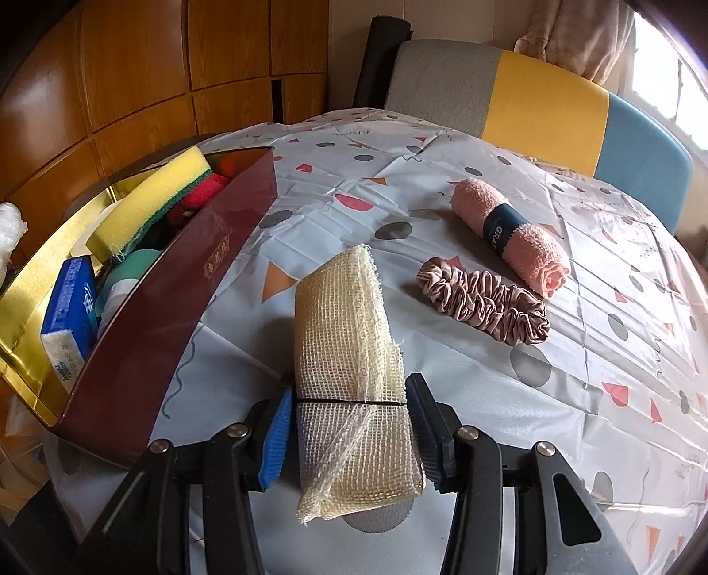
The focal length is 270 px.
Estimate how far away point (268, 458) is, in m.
0.070
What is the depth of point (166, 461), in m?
0.056
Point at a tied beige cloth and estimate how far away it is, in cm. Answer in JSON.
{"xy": [359, 461], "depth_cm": 7.9}
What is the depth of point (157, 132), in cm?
59.2
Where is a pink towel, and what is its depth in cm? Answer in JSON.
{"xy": [532, 252], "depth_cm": 15.7}
